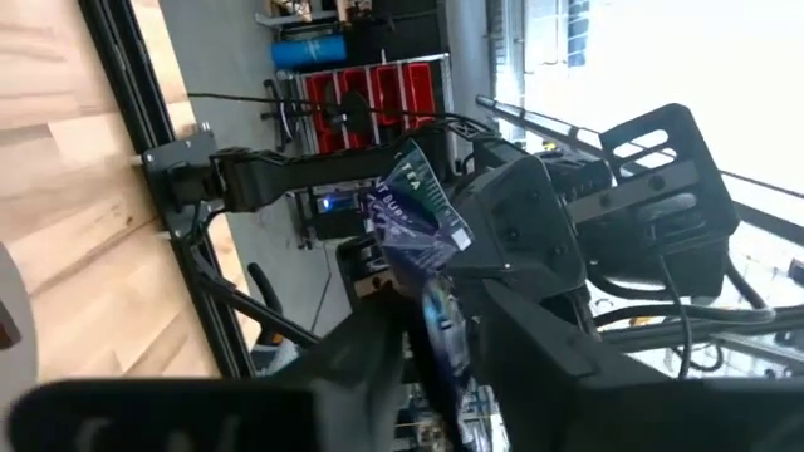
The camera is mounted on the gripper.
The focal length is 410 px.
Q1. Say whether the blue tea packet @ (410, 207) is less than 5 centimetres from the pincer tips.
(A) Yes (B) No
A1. (A)

